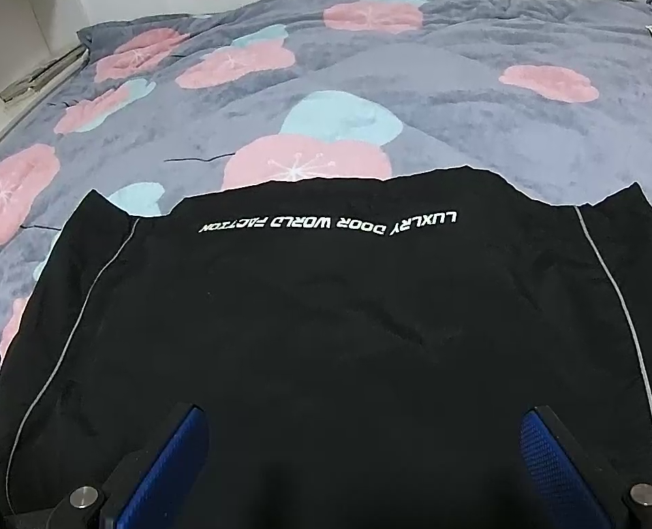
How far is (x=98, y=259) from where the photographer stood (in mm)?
335

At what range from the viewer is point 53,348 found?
27.5 cm

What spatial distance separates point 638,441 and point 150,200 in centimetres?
53.7

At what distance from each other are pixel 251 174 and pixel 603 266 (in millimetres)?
399

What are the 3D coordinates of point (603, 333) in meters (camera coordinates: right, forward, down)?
(0.160, 0.201, 0.038)

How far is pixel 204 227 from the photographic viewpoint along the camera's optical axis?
0.950 feet

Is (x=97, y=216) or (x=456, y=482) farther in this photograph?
(x=97, y=216)

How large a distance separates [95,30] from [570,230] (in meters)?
1.393

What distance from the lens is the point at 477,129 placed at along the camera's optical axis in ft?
1.603

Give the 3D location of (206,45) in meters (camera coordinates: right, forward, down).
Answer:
(-0.294, 0.879, -0.524)

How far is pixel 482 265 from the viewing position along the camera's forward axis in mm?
225

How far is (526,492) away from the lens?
0.157 metres

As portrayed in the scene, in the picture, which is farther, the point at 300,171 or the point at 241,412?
the point at 300,171

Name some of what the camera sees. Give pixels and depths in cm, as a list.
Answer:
- grey piping (640,358): 18.4 cm

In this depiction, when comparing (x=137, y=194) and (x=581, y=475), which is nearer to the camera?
(x=581, y=475)

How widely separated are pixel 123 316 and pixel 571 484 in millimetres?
278

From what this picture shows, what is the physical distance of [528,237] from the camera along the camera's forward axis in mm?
243

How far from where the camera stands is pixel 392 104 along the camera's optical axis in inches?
21.84
